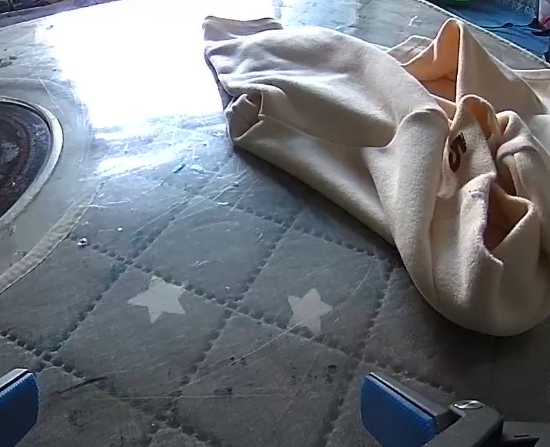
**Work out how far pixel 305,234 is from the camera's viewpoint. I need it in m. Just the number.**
0.231

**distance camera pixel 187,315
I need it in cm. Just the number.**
19.0

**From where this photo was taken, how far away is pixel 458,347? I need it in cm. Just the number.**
18.3

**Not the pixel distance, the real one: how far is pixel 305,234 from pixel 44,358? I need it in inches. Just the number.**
5.0

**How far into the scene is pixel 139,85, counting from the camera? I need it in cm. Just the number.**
35.6

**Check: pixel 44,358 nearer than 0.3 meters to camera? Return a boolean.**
true

